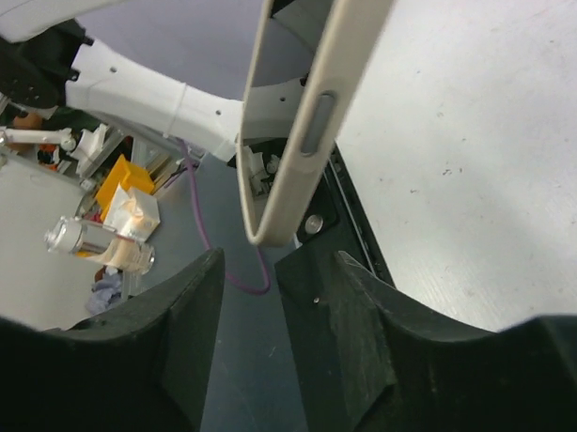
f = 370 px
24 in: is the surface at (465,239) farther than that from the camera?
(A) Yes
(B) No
B
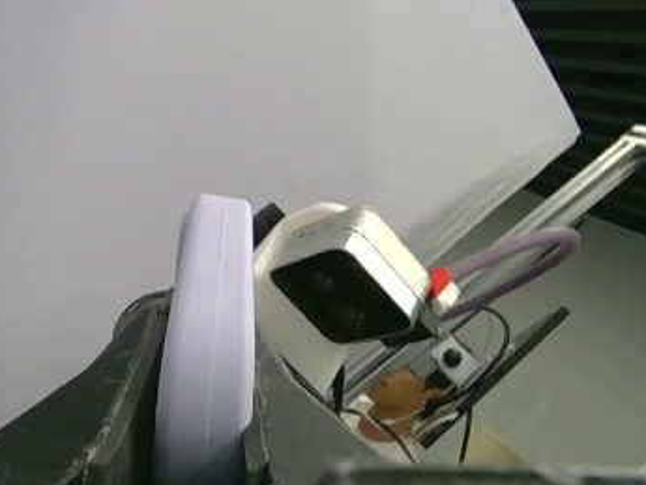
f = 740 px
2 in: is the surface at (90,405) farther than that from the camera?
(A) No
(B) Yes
B
